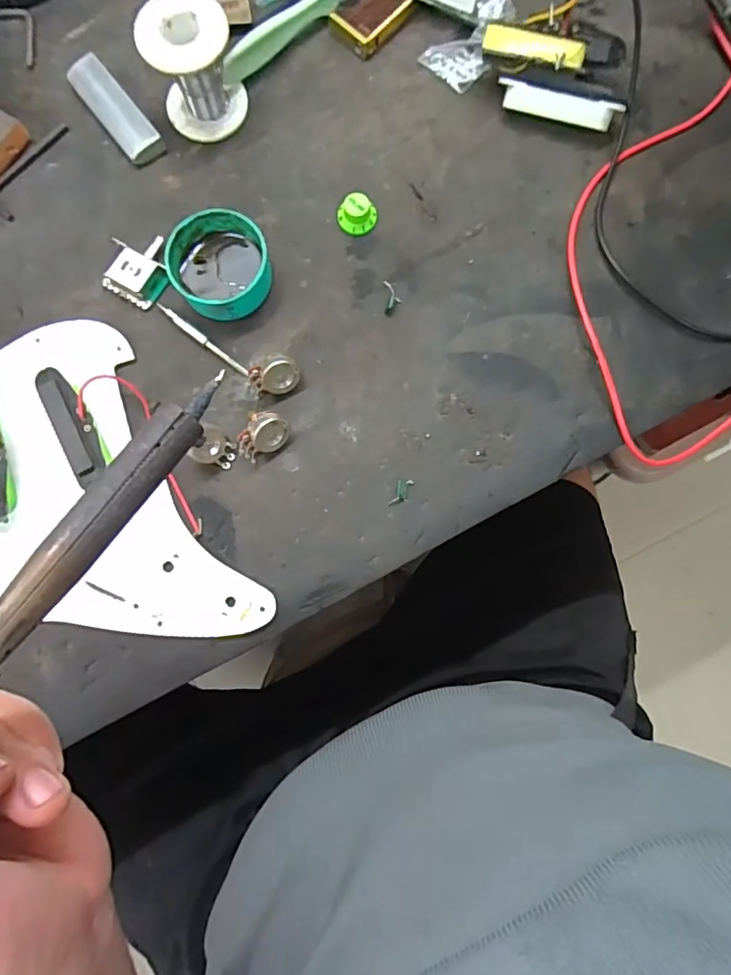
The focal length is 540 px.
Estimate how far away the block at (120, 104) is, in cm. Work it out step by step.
Edges: (75, 61), (155, 159)
True size ~ 8.5 cm
Apparent size = sqrt((155 - 75)**2 + (159 - 61)**2) = 127 px
Depth = focal length * true size / apparent size = 540 * 8.5 / 127 = 36.1 cm
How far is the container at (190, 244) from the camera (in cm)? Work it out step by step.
Edges: (218, 208), (218, 322)
True size ~ 7.2 cm
Apparent size = 322 - 208 = 114 px
Depth = focal length * true size / apparent size = 540 * 7.2 / 114 = 34.1 cm
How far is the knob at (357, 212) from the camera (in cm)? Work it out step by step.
Edges: (357, 191), (357, 237)
True size ~ 3.0 cm
Apparent size = 237 - 191 = 46 px
Depth = focal length * true size / apparent size = 540 * 3.0 / 46 = 35.2 cm
